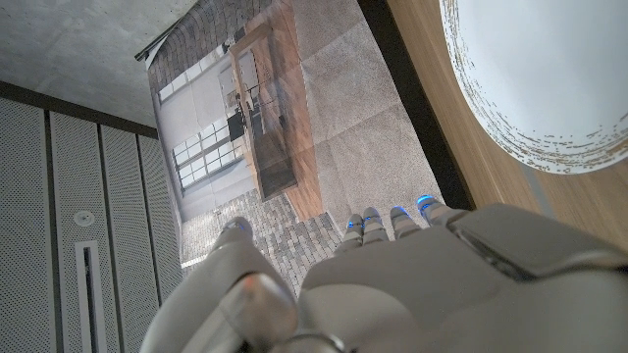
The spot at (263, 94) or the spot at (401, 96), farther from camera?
the spot at (263, 94)
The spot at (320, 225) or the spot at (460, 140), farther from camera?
the spot at (320, 225)
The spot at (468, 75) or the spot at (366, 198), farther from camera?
the spot at (366, 198)
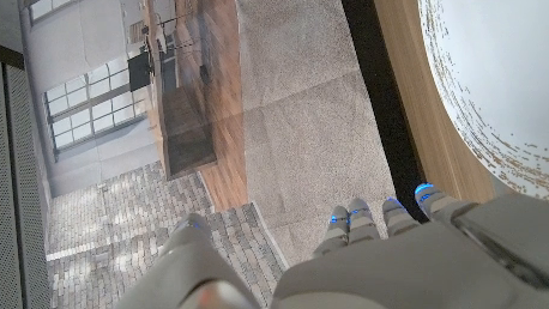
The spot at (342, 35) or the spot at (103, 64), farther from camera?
the spot at (103, 64)
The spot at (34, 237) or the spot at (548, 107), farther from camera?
the spot at (34, 237)
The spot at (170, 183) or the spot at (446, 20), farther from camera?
the spot at (170, 183)
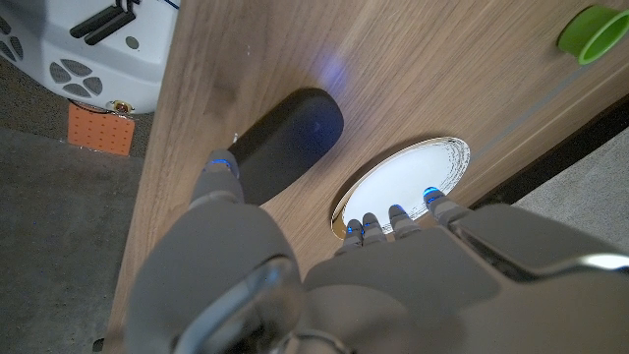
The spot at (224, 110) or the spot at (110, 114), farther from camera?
the spot at (110, 114)
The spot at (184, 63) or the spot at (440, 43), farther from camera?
the spot at (440, 43)
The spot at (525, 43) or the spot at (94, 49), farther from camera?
the spot at (94, 49)
